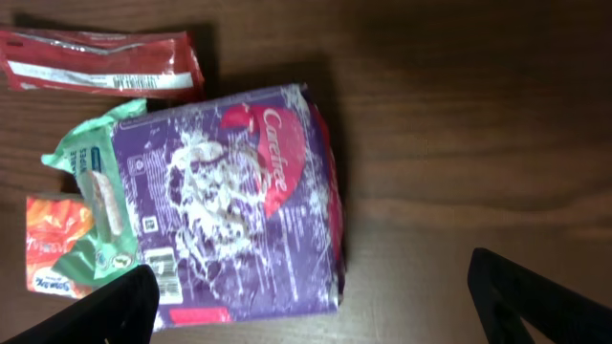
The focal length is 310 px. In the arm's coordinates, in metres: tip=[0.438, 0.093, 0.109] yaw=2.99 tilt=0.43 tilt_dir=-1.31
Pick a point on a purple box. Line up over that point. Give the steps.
Purple box: at (226, 159)
Where the gripper would land: (325, 237)
Offset right in the image ≈ -0.048 m
Offset up in the image ≈ 0.038 m
Image right, in the arm's axes = (cos(yaw), sin(yaw)) = (cos(2.99), sin(2.99)) = (-0.989, 0.151)
Image up, in the arm's axes = (-sin(yaw), cos(yaw)) = (-0.151, -0.989)
Move = offset right × image right + offset up × image up = -0.048 × (-0.989, 0.151) + 0.038 × (-0.151, -0.989) = (0.042, -0.045) m
New position = tip + move = (0.438, 0.093) + (0.042, -0.045) = (0.480, 0.048) m
Distance to move = √(0.042² + (-0.045)²) = 0.062 m
Lined up to begin with (within 0.02 m)? 0.062 ≥ 0.02, so no
